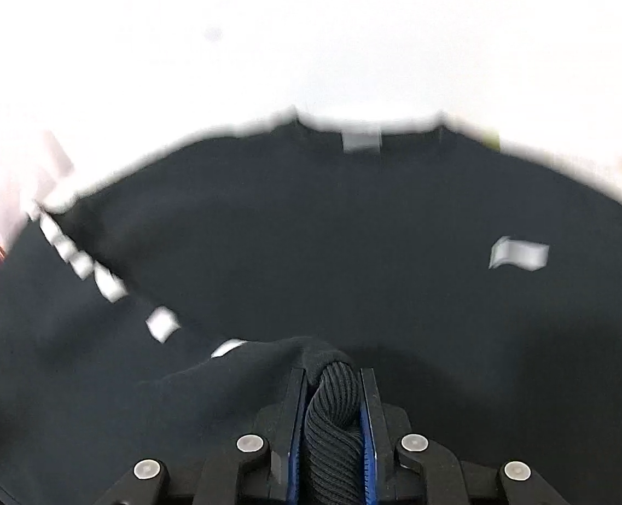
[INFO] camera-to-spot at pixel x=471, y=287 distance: 18.8cm
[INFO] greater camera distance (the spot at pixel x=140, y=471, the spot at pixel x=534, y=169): The spot at pixel x=534, y=169
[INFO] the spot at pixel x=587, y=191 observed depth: 25.2cm
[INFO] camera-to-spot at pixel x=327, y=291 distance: 19.5cm
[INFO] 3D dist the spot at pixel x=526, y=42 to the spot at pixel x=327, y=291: 32.4cm
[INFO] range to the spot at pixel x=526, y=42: 24.5cm
